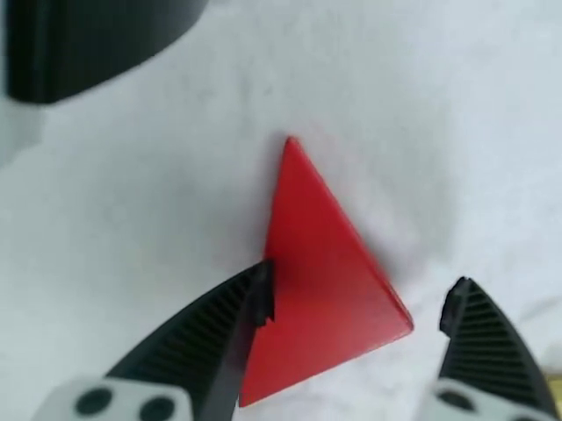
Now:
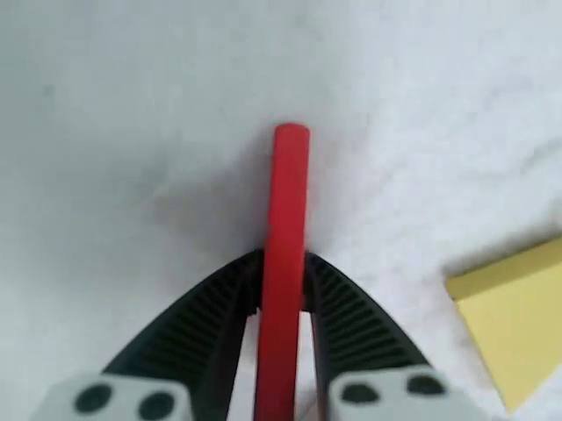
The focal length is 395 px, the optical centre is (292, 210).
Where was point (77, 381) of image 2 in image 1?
on the gripper
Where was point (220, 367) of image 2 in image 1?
on the gripper
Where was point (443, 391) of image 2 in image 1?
on the gripper
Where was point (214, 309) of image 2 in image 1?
on the gripper
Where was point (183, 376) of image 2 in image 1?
on the gripper
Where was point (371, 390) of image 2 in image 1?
on the gripper
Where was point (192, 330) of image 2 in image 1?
on the gripper
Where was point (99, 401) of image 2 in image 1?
on the gripper
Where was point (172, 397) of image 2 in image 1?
on the gripper
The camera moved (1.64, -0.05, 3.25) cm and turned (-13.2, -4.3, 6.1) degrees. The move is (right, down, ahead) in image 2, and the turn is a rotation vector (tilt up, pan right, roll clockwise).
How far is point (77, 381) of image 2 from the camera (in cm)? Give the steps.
Same point in image 1: it moves with the camera, so can't triangulate
Depth by eye ≈ 7.7 cm
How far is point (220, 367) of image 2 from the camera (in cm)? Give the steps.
Same point in image 1: it moves with the camera, so can't triangulate
Depth by eye ≈ 9.4 cm
